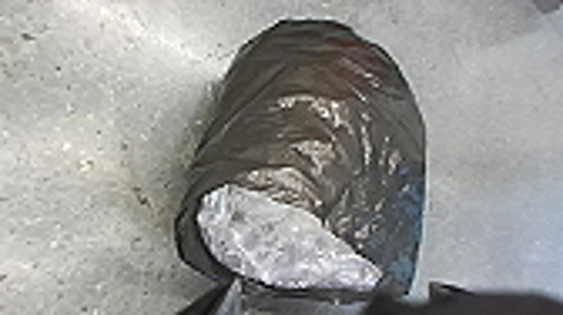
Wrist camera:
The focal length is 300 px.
Q1. What is the direct line distance between the surface at (524,139) and the bag at (336,125) (centimetres)?
A1. Roughly 99.2cm.

Q2. Please report how much more distance separates the camera from the surface at (222,15) than from the bag at (336,125). Answer in centimetres.
A2. Roughly 22.1cm.

Q3. Estimate the camera's range to the surface at (216,229). Answer in centimetres.
A3. Roughly 34.5cm.

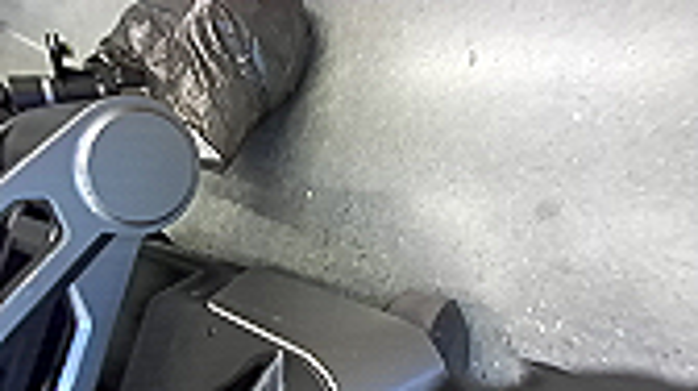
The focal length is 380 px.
Q4. What is the direct line distance between the surface at (675,330) and the round grey joint at (139,168) (centimetres)?
A4. Roughly 50.5cm.

Q5. Please report how much more distance separates the camera from the round grey joint at (139,168) than from the surface at (317,368). Answer in centimetres.
A5. Roughly 7.0cm.

Q6. Estimate the camera's range to the bag at (243,64). Answer in centimetres.
A6. Roughly 51.6cm.

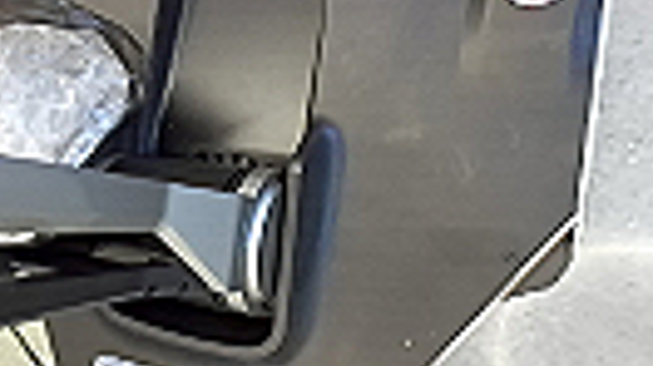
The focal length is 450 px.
Q7. What is the direct line distance between the bag at (2,86) and the surface at (230,353) (centimetres)?
A7. Roughly 27.4cm.

Q8. Please report how much more distance separates the camera from the surface at (259,2) than from the surface at (230,353). Answer in centimetres.
A8. Roughly 6.9cm.

Q9. Estimate the camera's range to the bag at (2,86). Answer in centimetres.
A9. Roughly 26.0cm.

